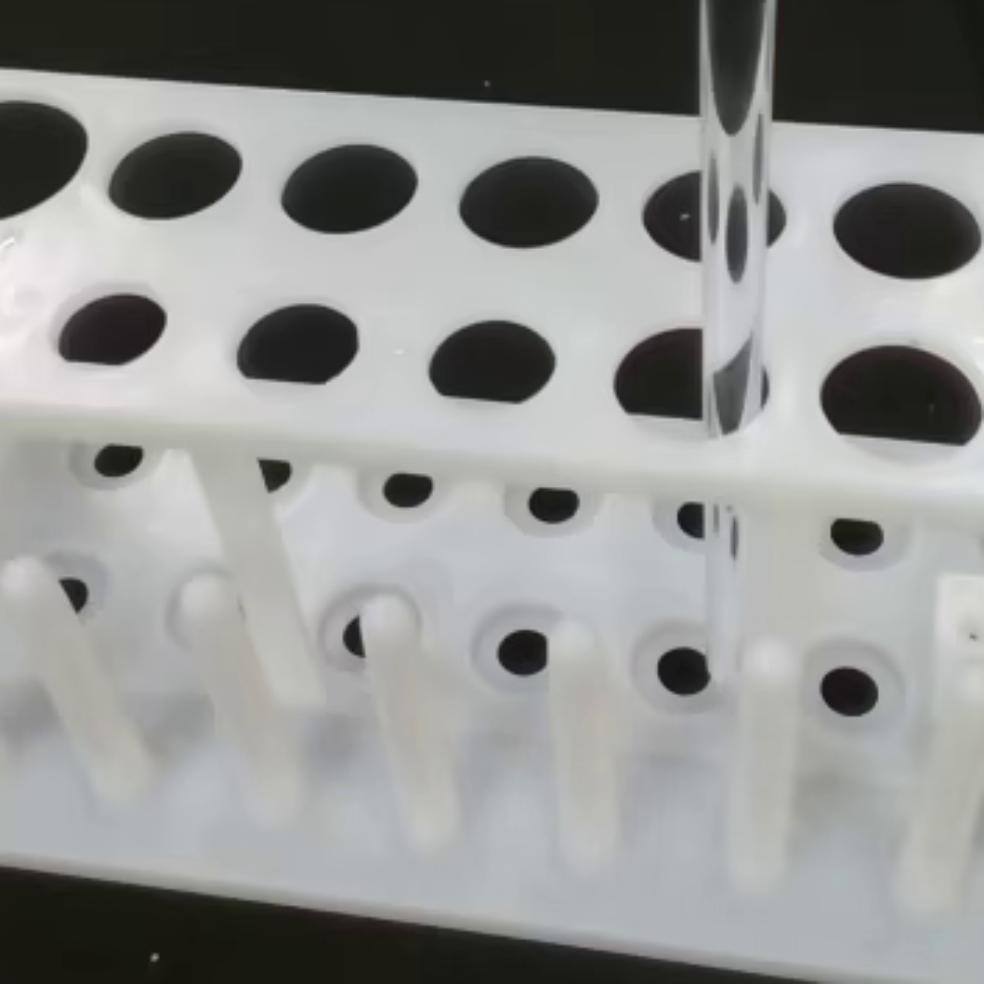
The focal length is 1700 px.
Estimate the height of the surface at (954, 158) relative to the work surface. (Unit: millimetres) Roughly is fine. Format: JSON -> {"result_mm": 91}
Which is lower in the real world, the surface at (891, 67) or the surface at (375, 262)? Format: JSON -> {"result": "surface at (891, 67)"}
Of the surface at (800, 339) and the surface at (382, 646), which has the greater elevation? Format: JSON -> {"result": "surface at (800, 339)"}
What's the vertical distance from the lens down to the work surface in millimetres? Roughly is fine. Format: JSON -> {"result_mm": 279}
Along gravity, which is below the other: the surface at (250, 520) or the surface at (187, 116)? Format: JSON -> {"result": "surface at (250, 520)"}
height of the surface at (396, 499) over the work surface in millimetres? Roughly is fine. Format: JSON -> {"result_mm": 0}
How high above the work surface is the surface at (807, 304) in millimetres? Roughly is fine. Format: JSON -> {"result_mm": 91}
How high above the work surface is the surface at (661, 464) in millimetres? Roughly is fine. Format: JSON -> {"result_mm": 91}
